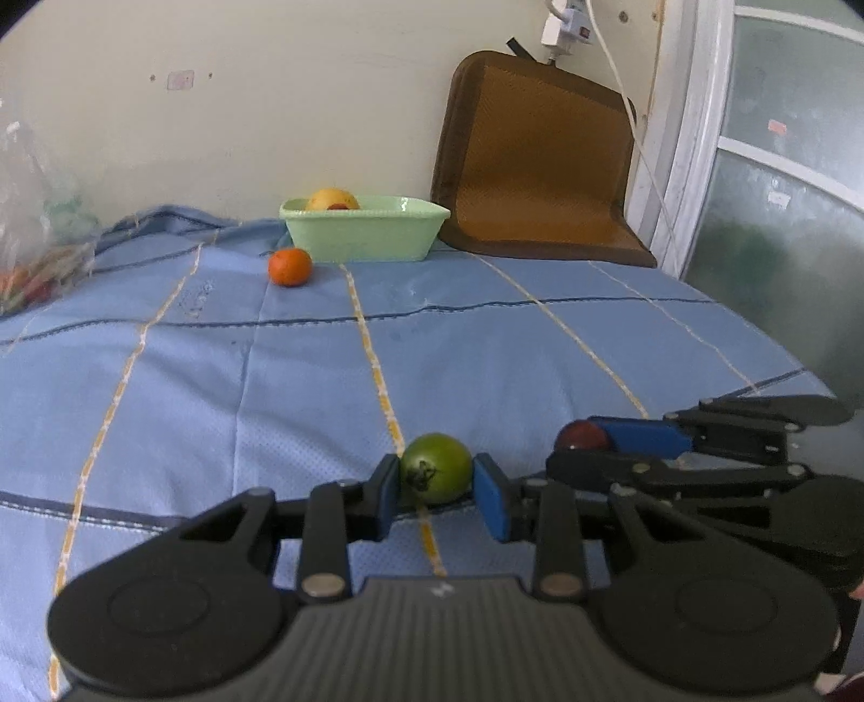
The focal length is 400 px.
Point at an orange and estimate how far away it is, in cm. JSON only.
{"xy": [290, 266], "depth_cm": 29.5}
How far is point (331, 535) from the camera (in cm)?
7.7
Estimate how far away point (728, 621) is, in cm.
4.2
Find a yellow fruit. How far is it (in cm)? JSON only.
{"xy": [331, 198], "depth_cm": 40.7}
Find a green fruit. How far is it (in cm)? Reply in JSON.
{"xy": [435, 467], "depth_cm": 13.8}
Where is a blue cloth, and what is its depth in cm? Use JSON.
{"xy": [270, 389], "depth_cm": 19.7}
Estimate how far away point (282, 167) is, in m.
0.421
